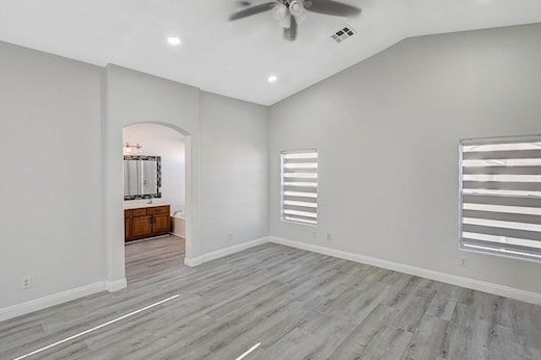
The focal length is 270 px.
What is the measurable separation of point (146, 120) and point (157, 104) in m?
0.31

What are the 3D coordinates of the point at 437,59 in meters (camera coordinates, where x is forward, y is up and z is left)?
(3.86, 1.75, -2.43)

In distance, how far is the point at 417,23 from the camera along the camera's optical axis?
3.55 meters

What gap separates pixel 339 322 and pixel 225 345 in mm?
1229

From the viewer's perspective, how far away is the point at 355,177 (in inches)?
187

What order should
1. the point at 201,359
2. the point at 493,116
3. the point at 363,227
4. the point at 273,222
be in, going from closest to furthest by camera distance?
the point at 201,359 < the point at 493,116 < the point at 363,227 < the point at 273,222

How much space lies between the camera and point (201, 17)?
9.65 feet

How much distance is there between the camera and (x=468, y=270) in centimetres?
373

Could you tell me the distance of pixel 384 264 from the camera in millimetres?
4437

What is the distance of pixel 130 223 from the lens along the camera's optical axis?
6.15 m

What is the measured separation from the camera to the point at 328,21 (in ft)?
10.9

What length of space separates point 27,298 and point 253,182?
3.76 metres

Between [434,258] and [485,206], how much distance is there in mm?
993

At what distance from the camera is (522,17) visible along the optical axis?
3.13 metres

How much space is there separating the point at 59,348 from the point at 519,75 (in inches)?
230

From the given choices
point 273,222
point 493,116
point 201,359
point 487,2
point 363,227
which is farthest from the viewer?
point 273,222

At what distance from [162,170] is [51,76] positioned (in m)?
4.21

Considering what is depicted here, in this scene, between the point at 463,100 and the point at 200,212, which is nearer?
the point at 463,100

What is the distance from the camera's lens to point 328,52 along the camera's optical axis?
412 cm

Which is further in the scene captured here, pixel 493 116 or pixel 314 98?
pixel 314 98

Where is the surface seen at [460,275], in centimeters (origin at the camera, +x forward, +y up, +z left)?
(378, -131, -264)

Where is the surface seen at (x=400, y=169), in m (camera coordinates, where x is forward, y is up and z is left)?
(4.24, 0.18, -2.04)
